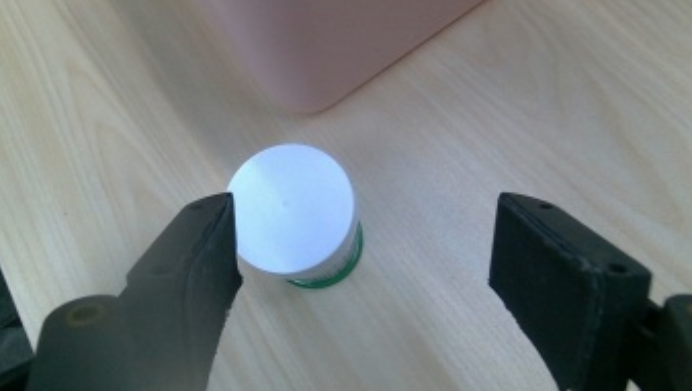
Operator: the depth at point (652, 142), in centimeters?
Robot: 18.4 cm
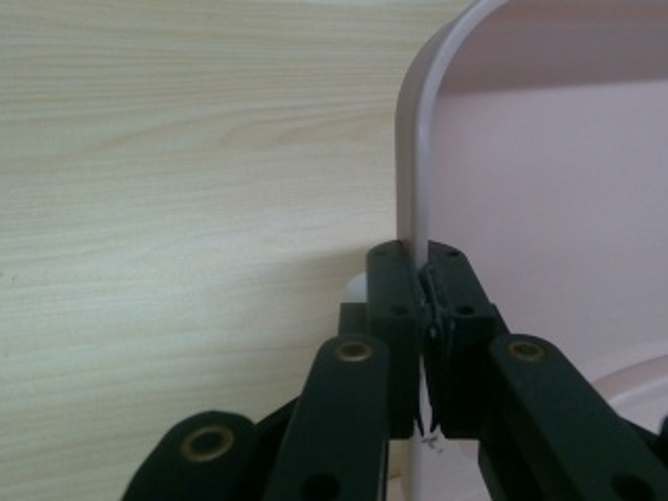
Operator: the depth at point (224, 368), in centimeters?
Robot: 25.4 cm
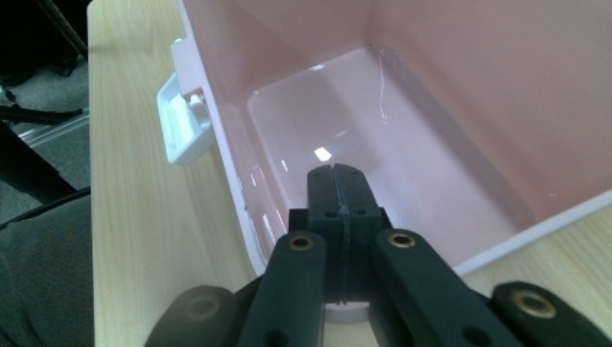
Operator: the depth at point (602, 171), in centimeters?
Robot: 17.0 cm
